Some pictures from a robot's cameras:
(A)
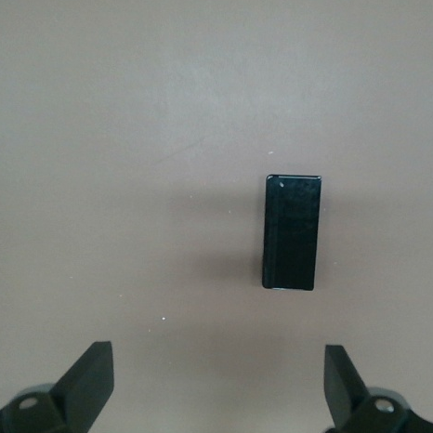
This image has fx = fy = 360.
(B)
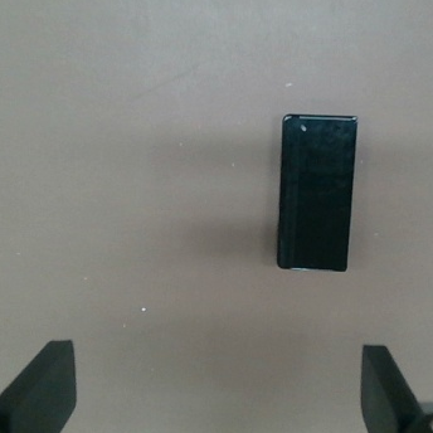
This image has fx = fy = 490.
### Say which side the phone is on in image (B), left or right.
Right

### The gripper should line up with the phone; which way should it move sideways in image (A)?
Right

